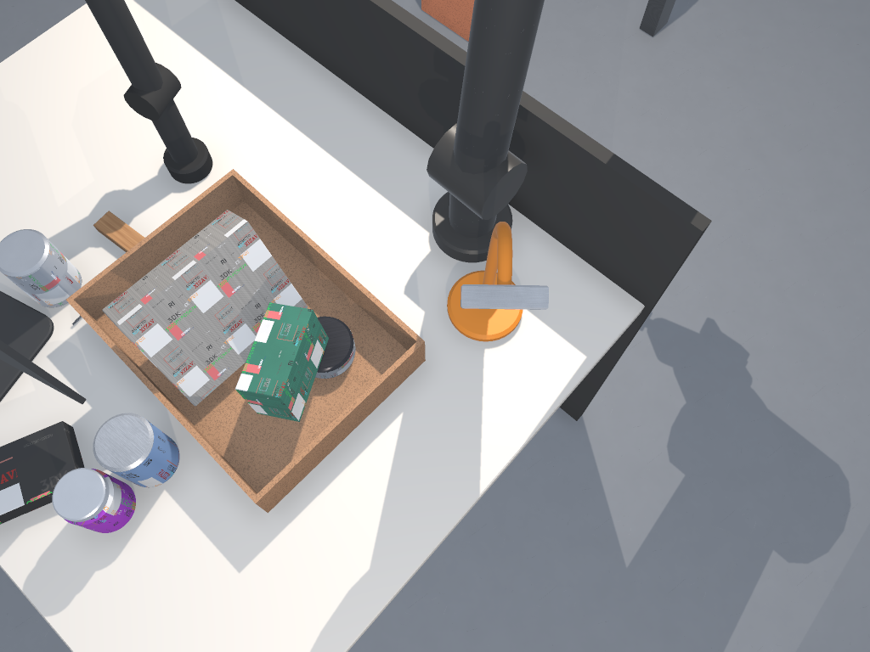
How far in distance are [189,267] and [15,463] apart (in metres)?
0.36

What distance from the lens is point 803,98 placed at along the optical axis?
201.7 cm

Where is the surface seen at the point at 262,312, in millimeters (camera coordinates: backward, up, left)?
(-1016, 18, 238)

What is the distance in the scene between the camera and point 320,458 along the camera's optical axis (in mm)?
994

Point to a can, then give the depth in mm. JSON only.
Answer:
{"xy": [136, 450], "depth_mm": 902}

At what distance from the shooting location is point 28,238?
1.02m

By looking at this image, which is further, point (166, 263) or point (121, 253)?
point (121, 253)

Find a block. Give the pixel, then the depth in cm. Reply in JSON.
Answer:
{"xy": [118, 232], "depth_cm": 112.3}

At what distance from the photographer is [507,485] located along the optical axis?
1606mm

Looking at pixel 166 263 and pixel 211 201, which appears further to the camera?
pixel 211 201

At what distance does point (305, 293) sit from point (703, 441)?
3.301 ft

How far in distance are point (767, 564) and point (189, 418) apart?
1.22 meters

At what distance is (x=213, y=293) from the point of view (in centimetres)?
95.9

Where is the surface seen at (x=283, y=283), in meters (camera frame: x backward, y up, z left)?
(-1.020, 0.059, 0.210)

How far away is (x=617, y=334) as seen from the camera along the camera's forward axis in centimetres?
108.1

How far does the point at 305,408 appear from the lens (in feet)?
3.39

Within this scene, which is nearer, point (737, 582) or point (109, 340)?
point (109, 340)

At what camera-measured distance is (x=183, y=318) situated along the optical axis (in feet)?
3.10

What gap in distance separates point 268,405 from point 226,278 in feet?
0.57
